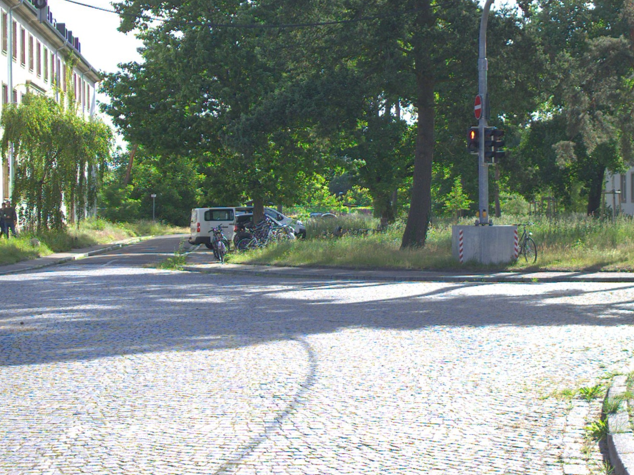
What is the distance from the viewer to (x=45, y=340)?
1704 centimetres

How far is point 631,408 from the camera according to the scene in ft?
34.0

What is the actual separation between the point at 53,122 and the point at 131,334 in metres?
48.4

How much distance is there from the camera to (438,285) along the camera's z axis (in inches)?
1114

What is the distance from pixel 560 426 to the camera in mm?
10712

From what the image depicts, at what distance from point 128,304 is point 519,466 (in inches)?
593

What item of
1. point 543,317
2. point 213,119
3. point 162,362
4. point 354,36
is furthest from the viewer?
point 213,119

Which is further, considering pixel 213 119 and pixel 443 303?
pixel 213 119

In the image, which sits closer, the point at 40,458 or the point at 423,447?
the point at 40,458

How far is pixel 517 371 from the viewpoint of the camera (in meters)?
14.0

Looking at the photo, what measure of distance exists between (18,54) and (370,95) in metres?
34.2

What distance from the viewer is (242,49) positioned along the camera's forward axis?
170ft

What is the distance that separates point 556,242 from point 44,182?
1173 inches

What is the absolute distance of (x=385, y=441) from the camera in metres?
9.71

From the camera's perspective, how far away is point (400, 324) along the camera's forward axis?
764 inches

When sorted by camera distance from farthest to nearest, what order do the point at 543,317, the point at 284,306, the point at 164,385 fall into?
the point at 284,306 > the point at 543,317 > the point at 164,385

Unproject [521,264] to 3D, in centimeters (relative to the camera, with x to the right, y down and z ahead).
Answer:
(489, 65, 3456)

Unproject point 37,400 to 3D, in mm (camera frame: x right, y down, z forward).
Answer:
(-2290, 1322, 11754)

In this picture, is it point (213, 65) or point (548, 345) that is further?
point (213, 65)

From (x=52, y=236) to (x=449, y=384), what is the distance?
48426 millimetres

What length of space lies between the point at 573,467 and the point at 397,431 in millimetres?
1441

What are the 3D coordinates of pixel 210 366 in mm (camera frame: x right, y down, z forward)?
(-1035, 1248, 14017)

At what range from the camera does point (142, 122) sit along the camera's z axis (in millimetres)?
53356
